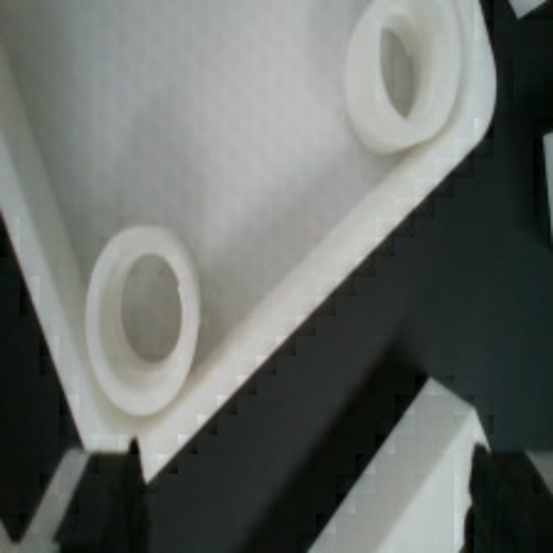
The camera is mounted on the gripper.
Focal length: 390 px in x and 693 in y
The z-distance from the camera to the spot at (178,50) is 0.14 meters.
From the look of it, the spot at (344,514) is 0.15 meters from the camera.
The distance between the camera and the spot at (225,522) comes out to 0.15 meters.
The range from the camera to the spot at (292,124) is 0.15 meters.
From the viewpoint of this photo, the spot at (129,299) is 0.14 meters away.
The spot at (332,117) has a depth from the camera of 0.15 meters.
